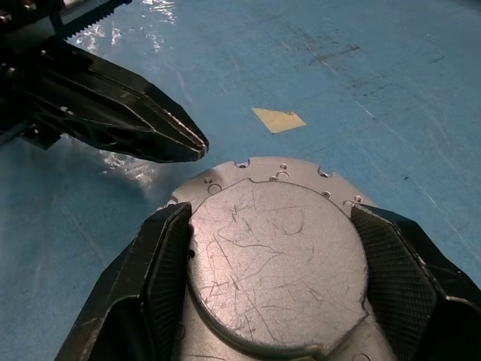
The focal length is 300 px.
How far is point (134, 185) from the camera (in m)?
0.161
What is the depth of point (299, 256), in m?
0.086
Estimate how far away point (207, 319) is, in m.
0.078
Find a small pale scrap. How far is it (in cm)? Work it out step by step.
Location: (278, 122)
Edges: (260, 120), (305, 124)
Span in pixels = √((305 - 260)² + (124 - 120)²) = 45 px
Physical span ≈ 2.9 cm
Depth = focal length × physical span / span in pixels = 300 × 2.9 / 45 = 19.3 cm
